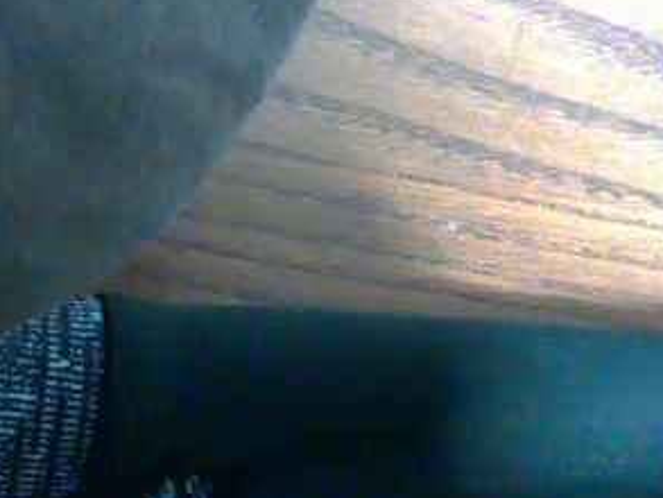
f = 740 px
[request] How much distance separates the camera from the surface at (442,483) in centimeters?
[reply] 11.4 centimetres
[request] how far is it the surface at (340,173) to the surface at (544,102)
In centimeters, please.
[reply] 4.3 centimetres
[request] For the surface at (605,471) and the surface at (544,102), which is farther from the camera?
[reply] the surface at (544,102)
